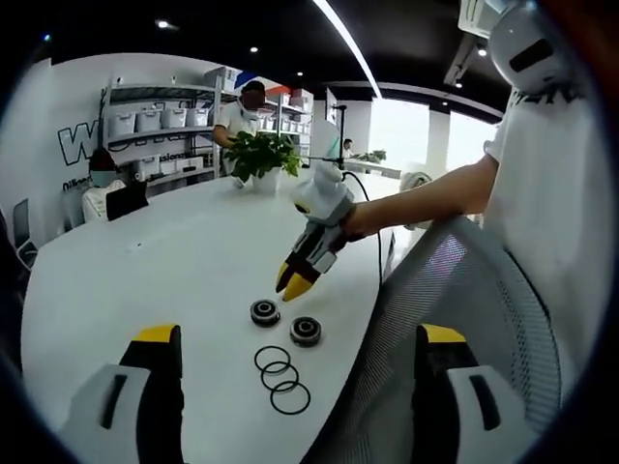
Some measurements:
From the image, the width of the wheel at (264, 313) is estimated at 4.1 cm.
